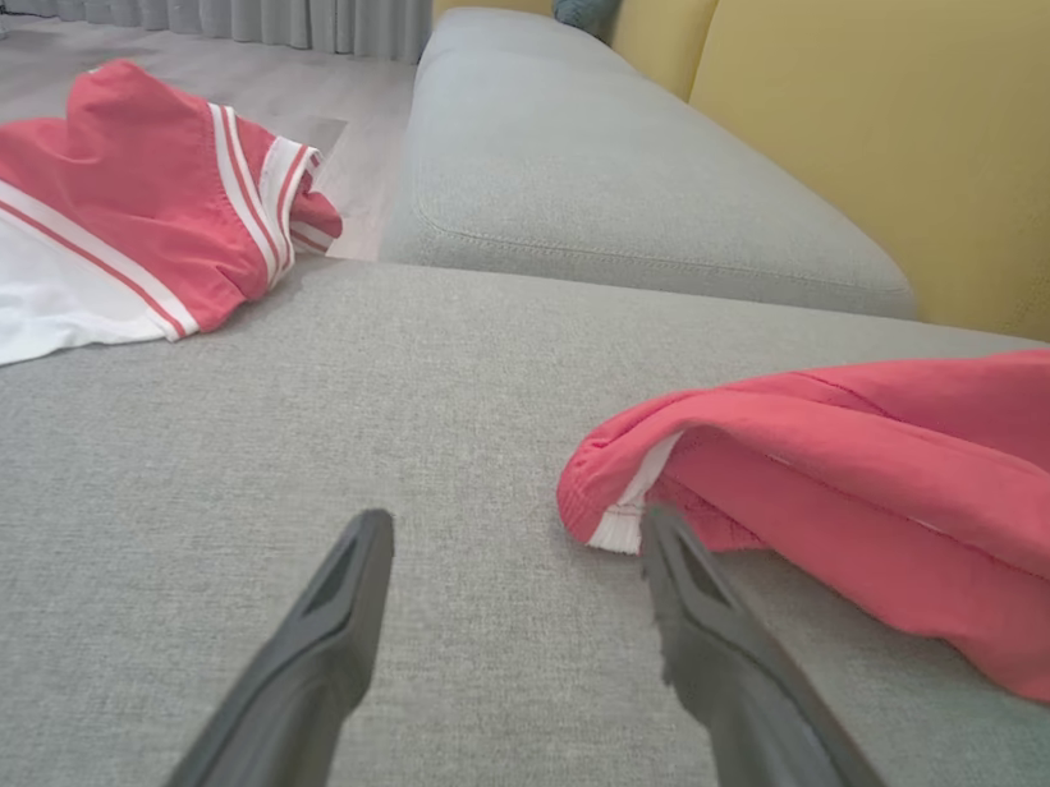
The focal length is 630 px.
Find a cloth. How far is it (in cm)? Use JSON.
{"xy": [129, 212], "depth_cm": 29.7}
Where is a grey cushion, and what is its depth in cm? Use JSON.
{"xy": [9, 555], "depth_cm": 18.9}
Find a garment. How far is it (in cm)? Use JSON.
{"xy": [948, 481], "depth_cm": 18.3}
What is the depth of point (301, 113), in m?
2.113
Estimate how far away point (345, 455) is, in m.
0.238
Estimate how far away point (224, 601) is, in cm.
18.5
